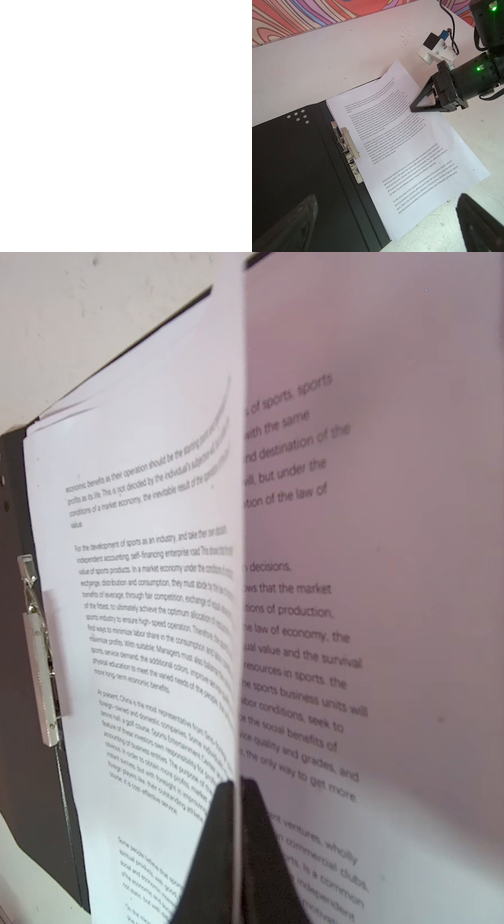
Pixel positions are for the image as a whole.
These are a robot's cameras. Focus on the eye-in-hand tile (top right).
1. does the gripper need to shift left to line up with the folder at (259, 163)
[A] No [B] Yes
[B] Yes
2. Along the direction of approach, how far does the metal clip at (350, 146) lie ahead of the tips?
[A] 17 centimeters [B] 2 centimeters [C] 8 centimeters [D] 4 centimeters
[A] 17 centimeters
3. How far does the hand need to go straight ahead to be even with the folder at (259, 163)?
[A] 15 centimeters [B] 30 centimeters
[A] 15 centimeters
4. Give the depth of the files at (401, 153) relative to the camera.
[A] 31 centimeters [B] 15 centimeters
[A] 31 centimeters
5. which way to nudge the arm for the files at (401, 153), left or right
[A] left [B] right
[B] right
